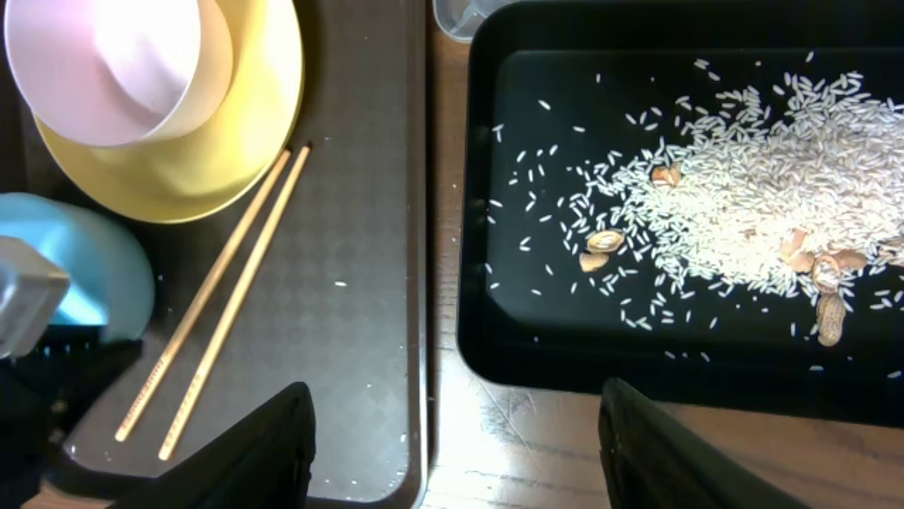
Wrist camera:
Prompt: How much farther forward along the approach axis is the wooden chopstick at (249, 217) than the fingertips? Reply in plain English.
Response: Around 20.0 centimeters to go.

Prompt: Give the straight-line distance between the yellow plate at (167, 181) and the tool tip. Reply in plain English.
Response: The yellow plate is 28.0 centimeters away.

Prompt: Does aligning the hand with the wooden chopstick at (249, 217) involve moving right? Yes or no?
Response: No.

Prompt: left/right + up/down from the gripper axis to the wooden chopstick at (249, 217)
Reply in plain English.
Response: It's 12.7 centimeters left and 2.9 centimeters down.

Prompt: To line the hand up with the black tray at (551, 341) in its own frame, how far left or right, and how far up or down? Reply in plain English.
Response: It's 5.9 centimeters right and 8.7 centimeters down in the gripper's frame.

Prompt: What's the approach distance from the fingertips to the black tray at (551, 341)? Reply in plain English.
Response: Close to 15.0 centimeters.

